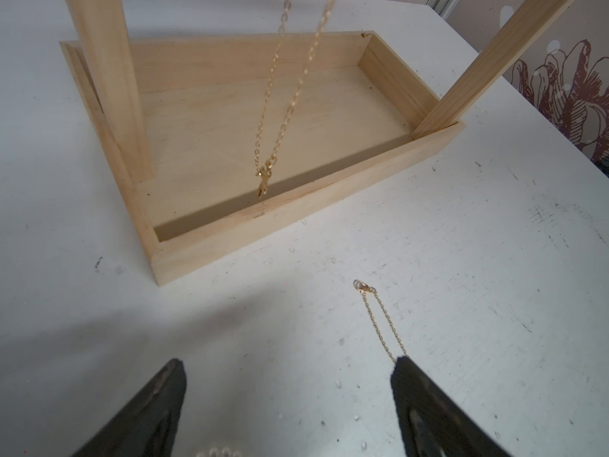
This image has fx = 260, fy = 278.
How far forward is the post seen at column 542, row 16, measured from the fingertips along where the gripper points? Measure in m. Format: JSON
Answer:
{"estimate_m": 0.159}
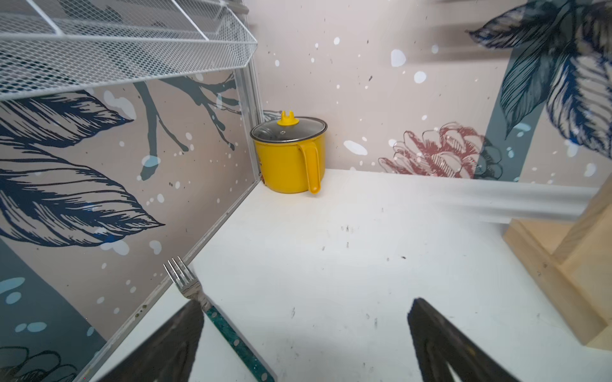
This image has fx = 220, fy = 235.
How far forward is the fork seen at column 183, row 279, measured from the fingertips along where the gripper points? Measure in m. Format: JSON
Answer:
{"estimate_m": 0.157}
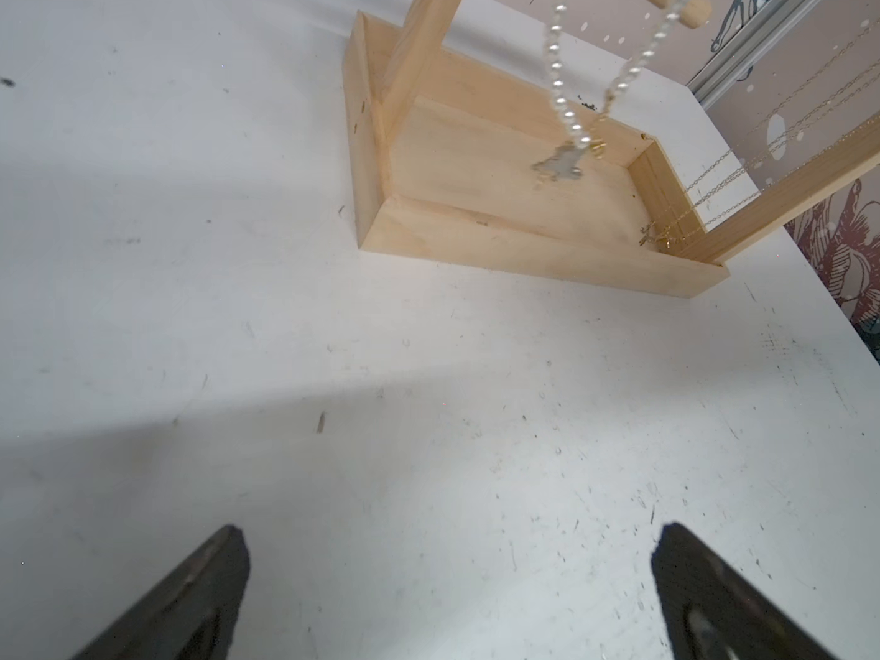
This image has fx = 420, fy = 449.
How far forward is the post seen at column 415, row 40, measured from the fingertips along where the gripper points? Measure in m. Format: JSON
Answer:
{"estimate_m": 0.176}
